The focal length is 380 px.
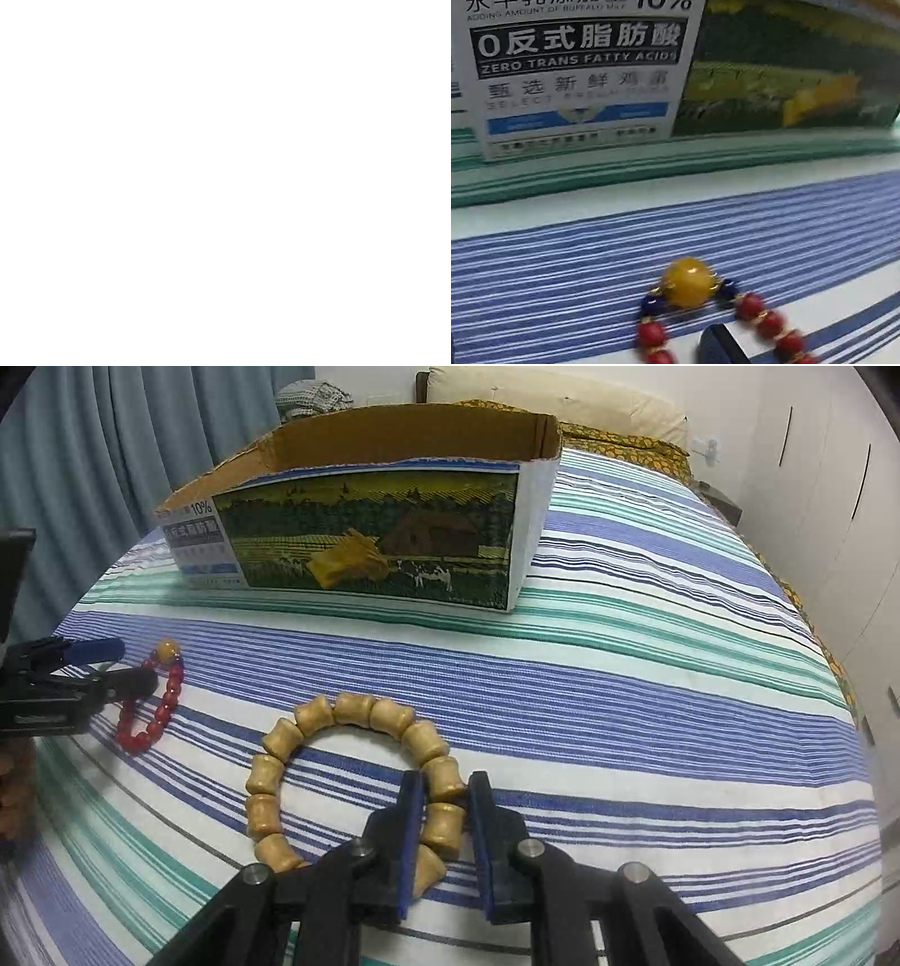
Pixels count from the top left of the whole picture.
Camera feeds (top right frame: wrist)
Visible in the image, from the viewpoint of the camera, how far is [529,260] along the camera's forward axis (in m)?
0.12

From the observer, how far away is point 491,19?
104 mm

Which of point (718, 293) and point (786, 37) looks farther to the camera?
point (786, 37)

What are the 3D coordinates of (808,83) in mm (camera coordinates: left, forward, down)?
(-71, 183, -51)

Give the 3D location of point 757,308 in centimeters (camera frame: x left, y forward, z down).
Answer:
(-3.1, 12.8, 4.3)

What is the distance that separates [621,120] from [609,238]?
0.05 metres

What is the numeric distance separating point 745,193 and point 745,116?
0.137ft

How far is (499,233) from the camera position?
12.8cm

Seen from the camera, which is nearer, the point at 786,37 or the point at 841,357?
the point at 841,357

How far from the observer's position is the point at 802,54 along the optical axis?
0.541 ft

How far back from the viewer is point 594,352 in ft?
0.36

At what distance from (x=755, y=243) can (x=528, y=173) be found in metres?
0.10

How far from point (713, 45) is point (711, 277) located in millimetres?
89

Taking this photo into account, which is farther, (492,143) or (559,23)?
(492,143)

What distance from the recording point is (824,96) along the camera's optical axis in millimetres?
195

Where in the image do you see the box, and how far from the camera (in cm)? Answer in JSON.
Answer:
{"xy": [578, 70], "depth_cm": 13.3}

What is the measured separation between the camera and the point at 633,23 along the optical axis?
0.413ft

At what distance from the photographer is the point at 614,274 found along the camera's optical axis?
12.9 centimetres
